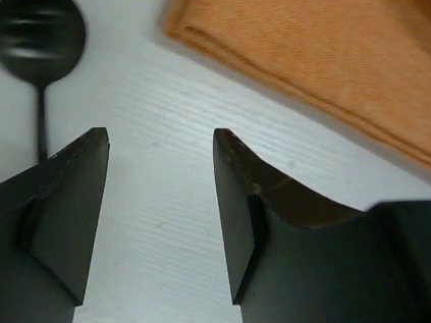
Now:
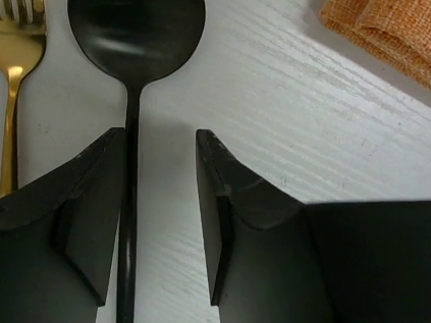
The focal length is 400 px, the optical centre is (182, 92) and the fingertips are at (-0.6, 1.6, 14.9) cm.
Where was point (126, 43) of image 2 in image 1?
[34, 50]
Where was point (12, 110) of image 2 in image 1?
out of view
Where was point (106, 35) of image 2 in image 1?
[19, 45]
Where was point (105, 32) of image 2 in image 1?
[18, 43]
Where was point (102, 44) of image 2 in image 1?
[16, 52]
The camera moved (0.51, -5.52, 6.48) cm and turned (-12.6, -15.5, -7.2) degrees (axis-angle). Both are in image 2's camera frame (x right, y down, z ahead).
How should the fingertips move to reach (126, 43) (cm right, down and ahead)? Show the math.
Match in image 1: (34, 50)
Lens distortion: small
Corrected for the turn = (34, 50) rotated by (12.6, 15.5, 7.2) degrees = (156, -49)
Shift in y = -49 - 43 = -92 px
Pixels from centre = -49 - 92 = -141 px
Depth = (focal length * move down - pixels from centre * move ahead) / shift = (400 * (-5.52) - (-141) * 6.48) / (-92) = (-2208 - (-913.68)) / (-92) = -1294.32 / (-92) = 14.1 cm
Right of the camera = (x - centre x) * depth / focal length = (126 - 182) * 14.1 / 400 = -2.0 cm
Down from the camera = (y - centre y) * depth / focal length = (43 - 92) * 14.1 / 400 = -1.7 cm
Offset = (right, down, depth) - fingertips = (-2.0, -1.7, 14.1) - (-0.6, 1.6, 14.9) = (-1.4, -3.3, -0.8) cm
Between the fingers? no
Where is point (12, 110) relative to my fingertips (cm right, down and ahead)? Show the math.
Match in image 1: out of view, so can't triangulate
Depth by eye ~ 15.7 cm
Right of the camera = (x - centre x) * depth / focal length = (12 - 182) * 15.7 / 400 = -6.7 cm
Down from the camera = (y - centre y) * depth / focal length = (110 - 92) * 15.7 / 400 = 0.7 cm
Offset = (right, down, depth) - fingertips = (-6.7, 0.7, 15.7) - (-0.6, 1.6, 14.9) = (-6.1, -0.9, 0.8) cm
Between the fingers? no
